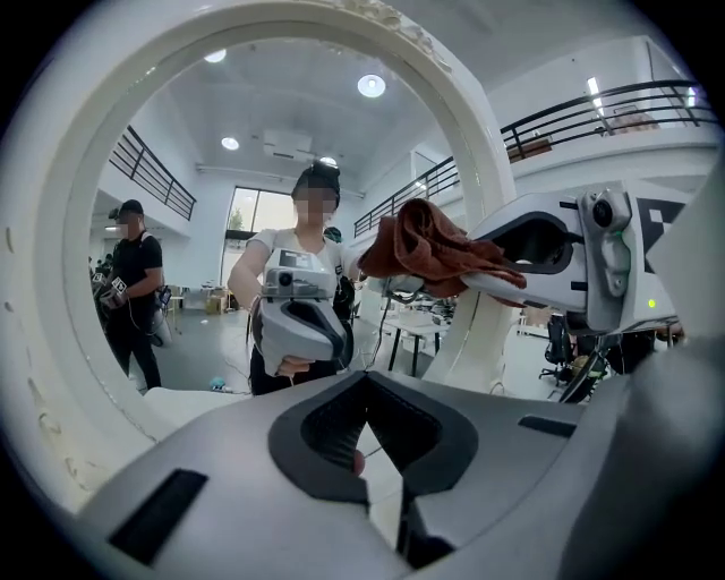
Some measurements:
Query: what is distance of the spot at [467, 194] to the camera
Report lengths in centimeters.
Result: 21 cm
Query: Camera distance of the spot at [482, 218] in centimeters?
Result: 20 cm
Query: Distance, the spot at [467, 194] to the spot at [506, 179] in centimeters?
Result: 6 cm
